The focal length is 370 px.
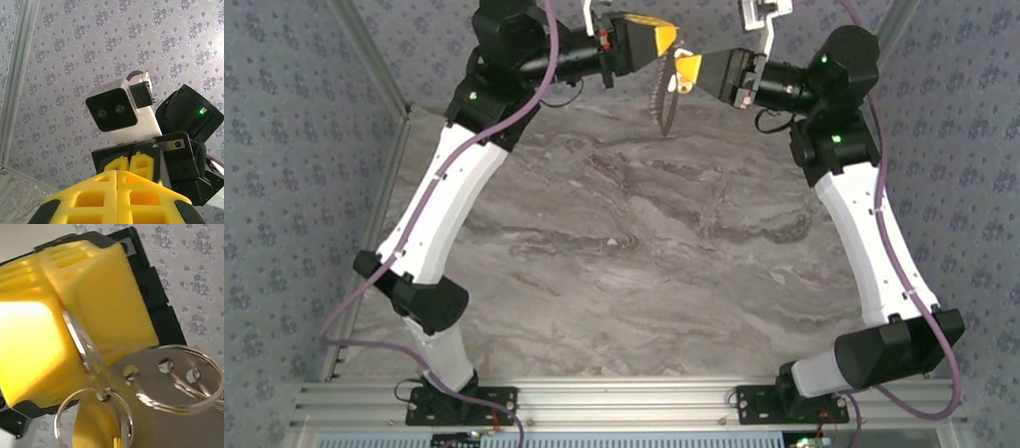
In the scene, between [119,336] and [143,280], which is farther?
[143,280]

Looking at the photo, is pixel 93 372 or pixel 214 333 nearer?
pixel 93 372

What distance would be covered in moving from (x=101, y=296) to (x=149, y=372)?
0.024m

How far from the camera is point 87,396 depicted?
0.098 meters

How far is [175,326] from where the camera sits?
0.171 m

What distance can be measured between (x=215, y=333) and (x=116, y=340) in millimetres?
747

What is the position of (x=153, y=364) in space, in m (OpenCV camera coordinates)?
(0.011, 0.008, 0.101)

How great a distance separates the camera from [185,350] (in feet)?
0.340

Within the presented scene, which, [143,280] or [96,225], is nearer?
[143,280]

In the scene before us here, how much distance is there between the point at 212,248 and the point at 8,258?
669 mm

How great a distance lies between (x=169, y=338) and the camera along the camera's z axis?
0.169m

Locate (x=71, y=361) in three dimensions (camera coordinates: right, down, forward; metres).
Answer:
(-0.010, 0.006, 0.088)

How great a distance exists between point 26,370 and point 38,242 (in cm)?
8.9

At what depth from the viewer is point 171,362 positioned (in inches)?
4.04

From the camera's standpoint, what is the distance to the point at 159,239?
75.6 cm

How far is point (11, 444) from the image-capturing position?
32.4cm

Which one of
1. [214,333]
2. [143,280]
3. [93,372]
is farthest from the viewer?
[214,333]

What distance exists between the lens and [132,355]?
0.099 metres

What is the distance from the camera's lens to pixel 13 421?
0.174 metres

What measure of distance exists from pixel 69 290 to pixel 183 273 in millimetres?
713

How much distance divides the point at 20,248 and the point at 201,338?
0.685 meters

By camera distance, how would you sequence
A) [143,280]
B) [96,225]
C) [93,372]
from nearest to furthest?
[93,372] → [143,280] → [96,225]

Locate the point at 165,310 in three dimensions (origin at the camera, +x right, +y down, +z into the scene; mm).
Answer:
(25, -12, 172)
